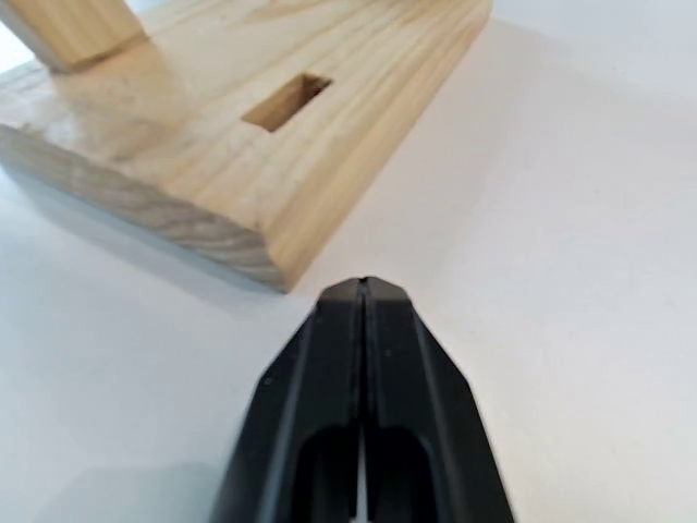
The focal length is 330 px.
- How much farther away does the spot at pixel (x=436, y=242) sit than the spot at pixel (x=408, y=301)? (Unit: cm)
- The spot at pixel (x=436, y=242) is more remote from the camera than the spot at pixel (x=408, y=301) by 2.1cm.
- what is distance of the spot at pixel (x=323, y=202) to the camera
(Unit: cm)
- The spot at pixel (x=323, y=202) appears at a camera distance of 9.9cm.
- what is distance of the spot at pixel (x=212, y=256) to the camera
(Unit: cm)
- The spot at pixel (x=212, y=256) is at a depth of 10.0cm.
- Say the depth of the spot at pixel (x=452, y=277). (Unit: cm)
- The photo places the spot at pixel (x=452, y=277) at a depth of 9.9cm.
- So how far away from us is the spot at pixel (x=56, y=236) in this picture? (Unit: cm)
- Judging by eye, the spot at pixel (x=56, y=236) is 10.9cm from the camera.
- How far off is the spot at pixel (x=210, y=300) from whoever took this picture? (Unit: cm)
- The spot at pixel (x=210, y=300) appears at a camera distance of 9.5cm.
- Please determine how far apart the spot at pixel (x=56, y=236) and the spot at pixel (x=436, y=242) are. (Unit: cm)
- In the real scene, the spot at pixel (x=56, y=236) and the spot at pixel (x=436, y=242) are separated by 12.6cm, point to point.
- Measure the spot at pixel (x=452, y=277) to the spot at pixel (x=210, y=300), straight line. (Unit: cm)
- The spot at pixel (x=452, y=277) and the spot at pixel (x=210, y=300) are 7.1cm apart.
